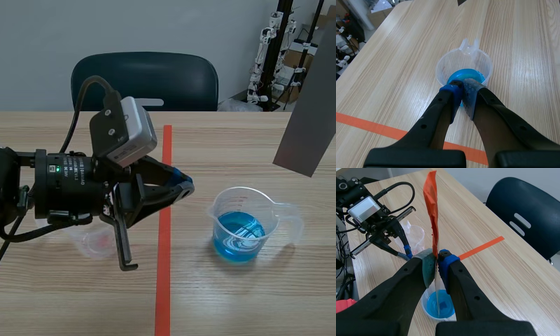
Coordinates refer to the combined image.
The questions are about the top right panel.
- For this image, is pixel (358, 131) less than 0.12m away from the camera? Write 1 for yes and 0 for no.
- 0
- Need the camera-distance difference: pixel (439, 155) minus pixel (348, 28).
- about -1.671m
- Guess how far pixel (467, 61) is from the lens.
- about 0.269m
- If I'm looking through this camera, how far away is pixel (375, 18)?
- about 1.827m
